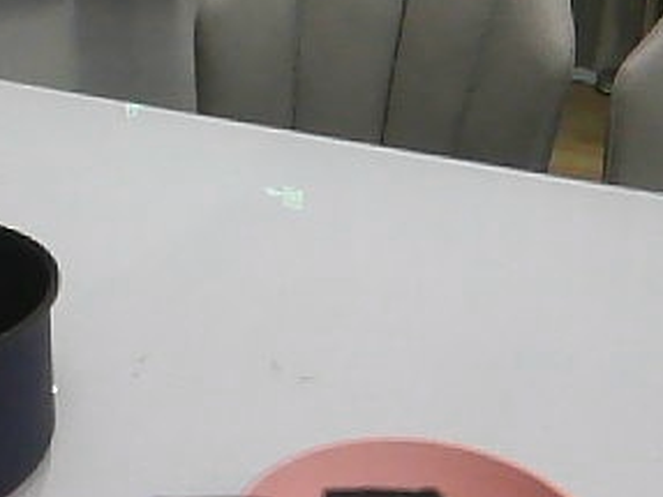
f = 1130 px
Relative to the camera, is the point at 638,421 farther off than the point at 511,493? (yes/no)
yes
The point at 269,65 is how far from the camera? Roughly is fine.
145 cm
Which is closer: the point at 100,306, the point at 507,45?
the point at 100,306
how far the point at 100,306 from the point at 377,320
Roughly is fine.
17 cm
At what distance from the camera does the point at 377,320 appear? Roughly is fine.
68 cm
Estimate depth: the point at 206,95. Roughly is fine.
145 cm
